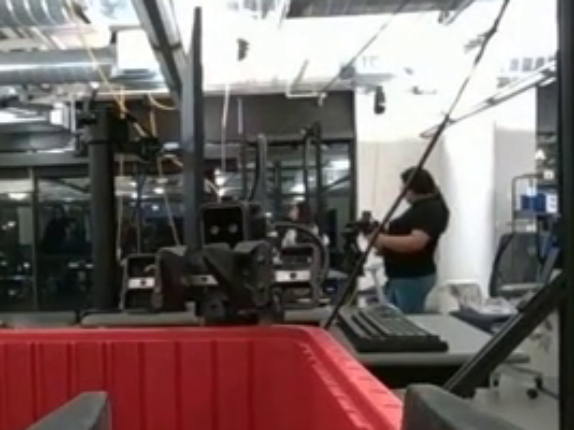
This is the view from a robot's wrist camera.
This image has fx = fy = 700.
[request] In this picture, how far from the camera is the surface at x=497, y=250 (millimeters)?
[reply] 5233 millimeters
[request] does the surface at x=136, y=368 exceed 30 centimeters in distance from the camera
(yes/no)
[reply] Yes
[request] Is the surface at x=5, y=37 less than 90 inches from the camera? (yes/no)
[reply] No
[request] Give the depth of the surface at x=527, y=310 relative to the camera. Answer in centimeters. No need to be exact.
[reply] 79 centimeters
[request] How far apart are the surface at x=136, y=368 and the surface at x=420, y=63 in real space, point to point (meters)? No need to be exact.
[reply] 5.59 meters
